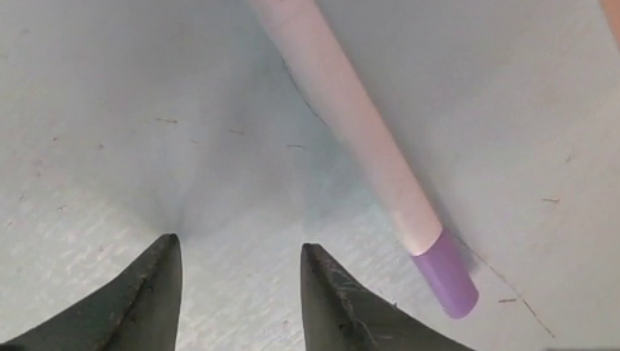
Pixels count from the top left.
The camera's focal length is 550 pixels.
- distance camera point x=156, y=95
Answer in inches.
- 5.2 in
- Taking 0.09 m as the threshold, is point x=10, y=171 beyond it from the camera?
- yes
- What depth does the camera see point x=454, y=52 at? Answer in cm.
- 14.7 cm
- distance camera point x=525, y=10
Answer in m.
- 0.147 m
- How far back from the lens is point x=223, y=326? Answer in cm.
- 16.7 cm
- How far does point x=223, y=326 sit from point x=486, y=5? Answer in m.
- 0.117 m
